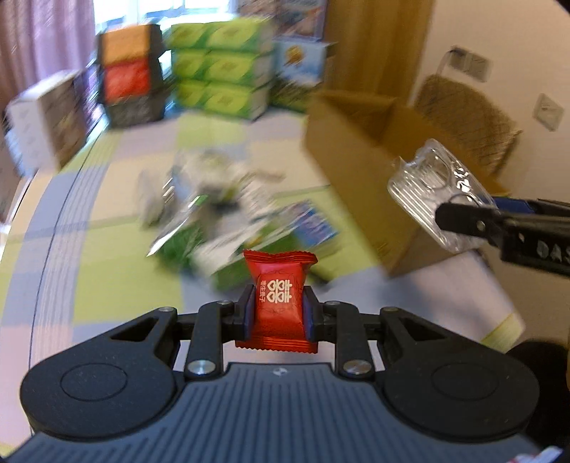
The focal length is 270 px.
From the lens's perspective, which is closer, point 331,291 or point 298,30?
point 331,291

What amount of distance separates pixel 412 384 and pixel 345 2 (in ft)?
2.96

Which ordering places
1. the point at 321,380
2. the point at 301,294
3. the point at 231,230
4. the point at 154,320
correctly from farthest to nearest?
1. the point at 231,230
2. the point at 301,294
3. the point at 154,320
4. the point at 321,380

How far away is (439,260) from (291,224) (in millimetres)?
234

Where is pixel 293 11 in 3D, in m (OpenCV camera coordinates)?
(0.032, -0.529, 0.496)

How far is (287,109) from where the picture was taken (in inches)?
26.17

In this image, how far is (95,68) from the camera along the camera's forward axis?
421 mm

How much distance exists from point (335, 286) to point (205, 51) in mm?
571

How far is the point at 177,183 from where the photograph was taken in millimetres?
364

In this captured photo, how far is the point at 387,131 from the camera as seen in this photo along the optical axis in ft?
1.82

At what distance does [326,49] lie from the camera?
0.53 metres

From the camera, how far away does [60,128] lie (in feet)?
1.26

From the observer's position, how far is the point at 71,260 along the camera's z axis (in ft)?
0.95

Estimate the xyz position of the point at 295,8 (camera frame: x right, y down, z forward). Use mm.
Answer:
(37, -536, 489)

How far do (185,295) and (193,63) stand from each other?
54.8cm

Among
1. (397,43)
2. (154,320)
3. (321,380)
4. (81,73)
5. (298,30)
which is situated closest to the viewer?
(321,380)

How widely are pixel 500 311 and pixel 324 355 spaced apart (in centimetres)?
30.6

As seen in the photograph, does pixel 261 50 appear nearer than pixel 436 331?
No

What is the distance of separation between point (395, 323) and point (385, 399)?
0.131 feet

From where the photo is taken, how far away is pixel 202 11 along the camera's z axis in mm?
1242

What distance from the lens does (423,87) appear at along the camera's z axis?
0.78 m

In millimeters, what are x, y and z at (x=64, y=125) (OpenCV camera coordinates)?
(-458, -215, 395)
